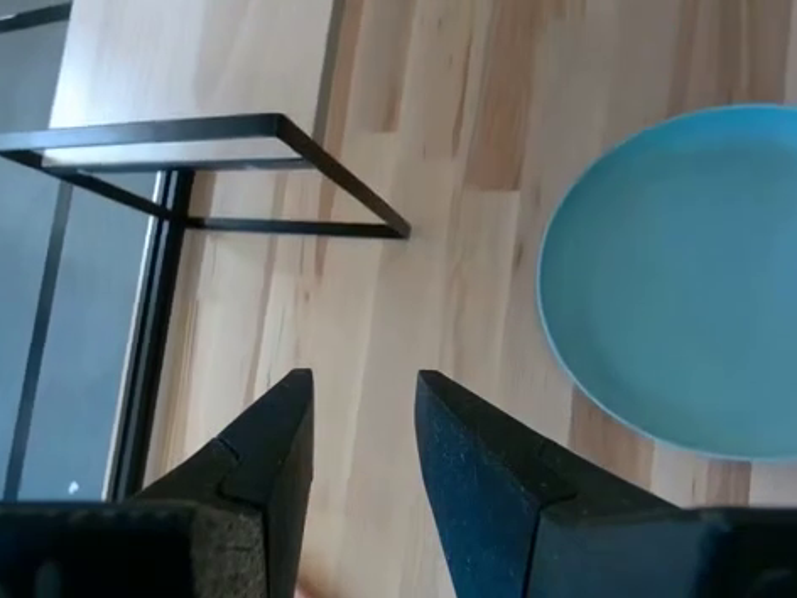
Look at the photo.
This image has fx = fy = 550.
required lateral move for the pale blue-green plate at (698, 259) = right
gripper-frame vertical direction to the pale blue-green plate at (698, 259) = down
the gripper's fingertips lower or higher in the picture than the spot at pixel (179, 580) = higher
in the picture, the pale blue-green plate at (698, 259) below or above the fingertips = above
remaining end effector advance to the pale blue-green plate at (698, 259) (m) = 0.199
